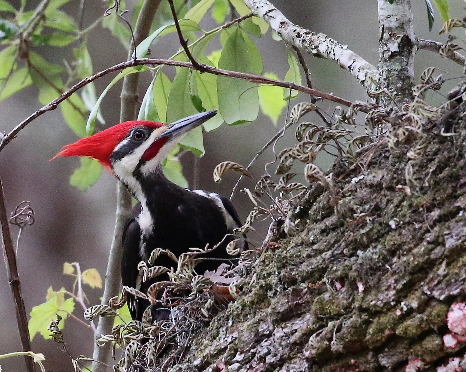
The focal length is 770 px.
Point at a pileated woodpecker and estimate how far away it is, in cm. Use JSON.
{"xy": [159, 199], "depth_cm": 66.6}
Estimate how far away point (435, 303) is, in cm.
40.2
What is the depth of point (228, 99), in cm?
59.4
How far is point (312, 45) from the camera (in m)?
0.561
